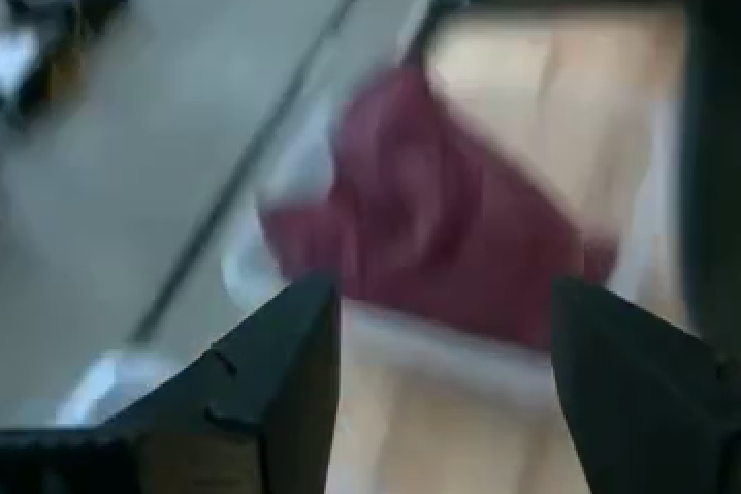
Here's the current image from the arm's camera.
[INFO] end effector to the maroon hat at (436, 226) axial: 10.7 in.
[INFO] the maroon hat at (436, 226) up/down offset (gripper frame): 4.2 in down.
